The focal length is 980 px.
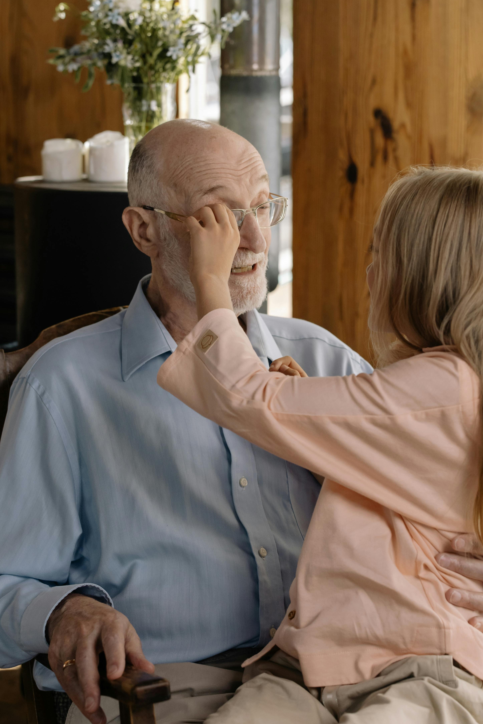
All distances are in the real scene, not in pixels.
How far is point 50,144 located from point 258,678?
1832mm

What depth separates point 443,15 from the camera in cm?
265

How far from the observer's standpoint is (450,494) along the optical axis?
4.20ft

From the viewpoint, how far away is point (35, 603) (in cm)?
134

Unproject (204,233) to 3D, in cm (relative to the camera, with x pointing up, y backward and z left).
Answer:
(19, -144, 5)

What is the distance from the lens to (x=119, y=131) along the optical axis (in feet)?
12.5

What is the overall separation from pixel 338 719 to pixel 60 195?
156 centimetres

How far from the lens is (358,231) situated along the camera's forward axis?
292cm

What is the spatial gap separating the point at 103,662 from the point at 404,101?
6.51 feet

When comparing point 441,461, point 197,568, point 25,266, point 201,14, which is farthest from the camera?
point 201,14

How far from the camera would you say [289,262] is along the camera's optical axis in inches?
158

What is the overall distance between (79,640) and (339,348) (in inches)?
30.4

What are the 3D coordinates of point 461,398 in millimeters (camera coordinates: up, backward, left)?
(-46, -1245, -279)

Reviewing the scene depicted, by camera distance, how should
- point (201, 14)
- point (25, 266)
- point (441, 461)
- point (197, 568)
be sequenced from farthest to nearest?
point (201, 14) → point (25, 266) → point (197, 568) → point (441, 461)

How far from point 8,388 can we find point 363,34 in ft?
5.46

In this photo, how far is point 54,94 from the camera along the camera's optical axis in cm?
395

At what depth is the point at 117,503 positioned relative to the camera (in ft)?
4.91

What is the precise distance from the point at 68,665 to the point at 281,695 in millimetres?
273

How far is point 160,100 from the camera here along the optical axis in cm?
267

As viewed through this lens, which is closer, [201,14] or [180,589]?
[180,589]

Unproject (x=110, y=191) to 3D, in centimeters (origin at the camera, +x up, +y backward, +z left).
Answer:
(42, -241, 32)

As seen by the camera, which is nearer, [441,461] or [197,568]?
[441,461]

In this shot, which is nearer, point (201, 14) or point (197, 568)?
point (197, 568)
